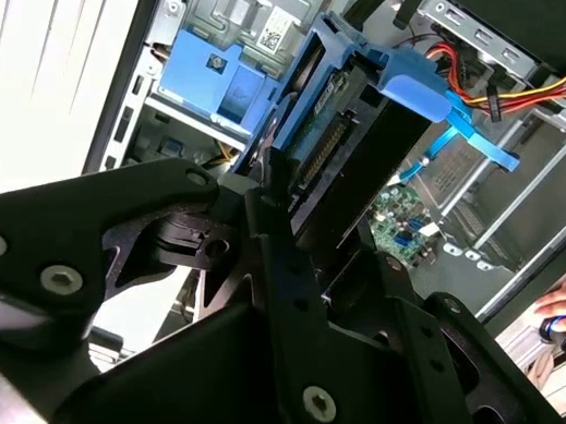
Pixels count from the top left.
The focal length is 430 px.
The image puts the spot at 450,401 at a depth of 3.1 inches.
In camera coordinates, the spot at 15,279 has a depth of 2.5 inches.
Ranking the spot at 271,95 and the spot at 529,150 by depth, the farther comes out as the spot at 529,150.
